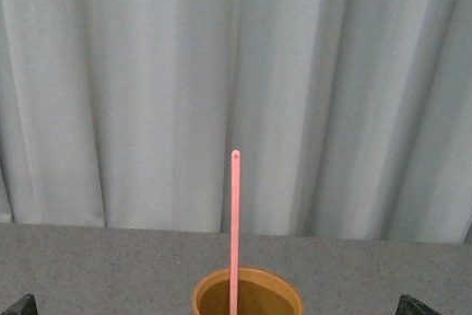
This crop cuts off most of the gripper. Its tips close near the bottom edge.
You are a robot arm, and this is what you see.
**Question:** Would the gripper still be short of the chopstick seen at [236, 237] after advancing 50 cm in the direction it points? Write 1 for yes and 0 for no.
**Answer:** 0

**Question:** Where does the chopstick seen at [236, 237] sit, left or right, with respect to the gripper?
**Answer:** Right!

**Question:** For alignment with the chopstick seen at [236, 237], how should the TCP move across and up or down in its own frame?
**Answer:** Right 4.3 cm, down 12.6 cm

